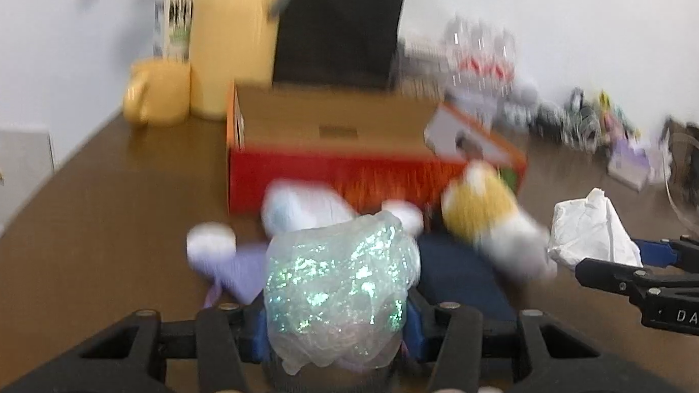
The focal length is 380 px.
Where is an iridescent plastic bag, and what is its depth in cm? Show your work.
Location: (338, 282)
Edges: (265, 300), (410, 287)
Apparent span = √((410 − 265)² + (300 − 287)²) = 146 px
True span ≈ 4.9 cm
Depth = focal length × true span / apparent span = 380 × 4.9 / 146 = 12.8 cm
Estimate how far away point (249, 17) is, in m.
0.492
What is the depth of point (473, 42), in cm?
76.9
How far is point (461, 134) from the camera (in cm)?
52.6
